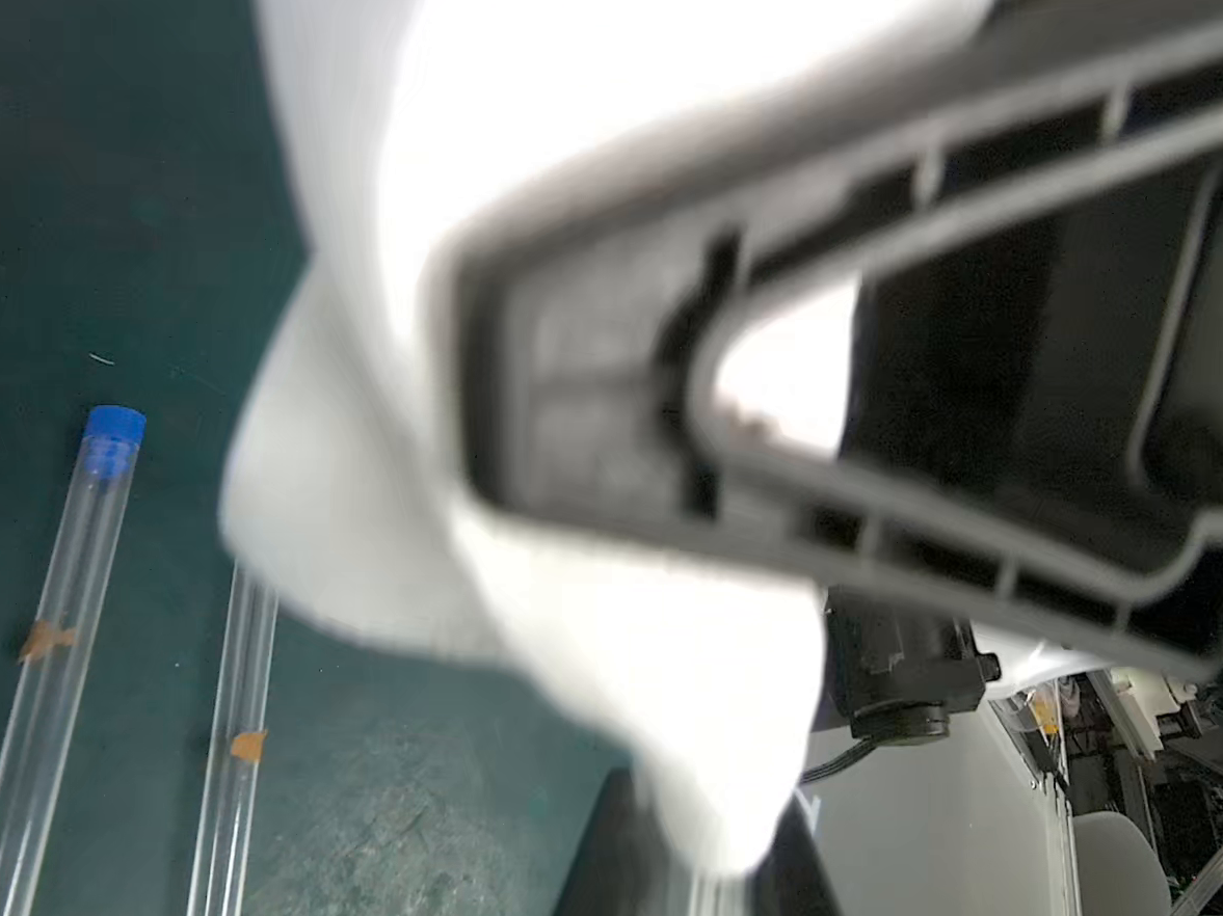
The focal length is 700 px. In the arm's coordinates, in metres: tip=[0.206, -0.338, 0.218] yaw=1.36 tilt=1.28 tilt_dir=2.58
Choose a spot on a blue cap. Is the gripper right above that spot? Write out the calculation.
Blue cap: at (116, 427)
Where the gripper would land: (154, 911)
Offset right in the image ~ -0.065 m
Offset up in the image ~ 0.122 m
Image right, in the arm's axes = (cos(yaw), sin(yaw)) = (cos(1.36), sin(1.36)) = (0.209, 0.978)
Image up, in the arm's axes = (-sin(yaw), cos(yaw)) = (-0.978, 0.209)
Move = offset right * image right + offset up * image up = -0.065 * (0.209, 0.978) + 0.122 * (-0.978, 0.209) = (-0.133, -0.038) m
Target = tip + move = (0.206, -0.338) + (-0.133, -0.038) = (0.073, -0.376) m
Distance to move = sqrt((-0.133)**2 + (-0.038)**2) = 0.138 m
Lined up (within 0.02 m)? 0.138 >= 0.02, so no
